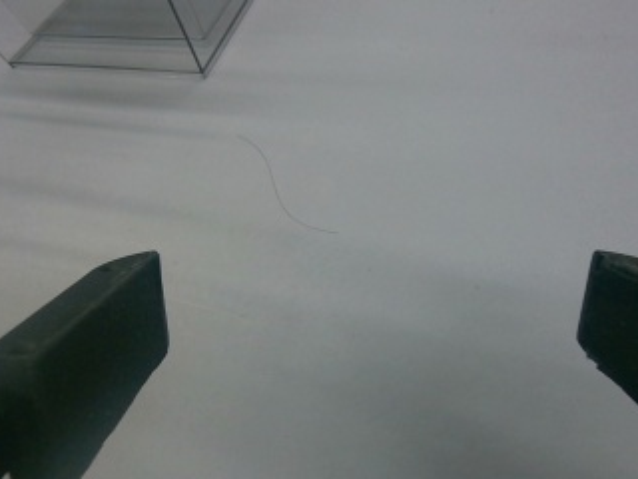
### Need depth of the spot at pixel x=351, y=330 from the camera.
The depth is 16 cm.

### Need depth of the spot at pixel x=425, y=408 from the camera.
The depth is 14 cm.

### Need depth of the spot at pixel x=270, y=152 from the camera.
The depth is 22 cm.

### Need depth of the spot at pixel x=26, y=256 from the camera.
The depth is 21 cm.

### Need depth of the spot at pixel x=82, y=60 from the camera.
The depth is 29 cm.

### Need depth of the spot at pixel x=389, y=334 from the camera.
The depth is 16 cm.

